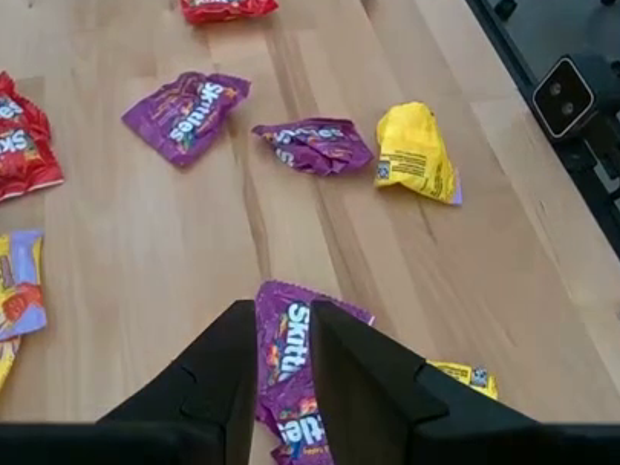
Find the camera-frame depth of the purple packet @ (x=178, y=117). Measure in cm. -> 37.5
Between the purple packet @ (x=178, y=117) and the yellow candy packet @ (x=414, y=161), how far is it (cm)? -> 17.4
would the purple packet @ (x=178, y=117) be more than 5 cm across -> Yes
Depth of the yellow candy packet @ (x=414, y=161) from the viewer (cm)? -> 33.3
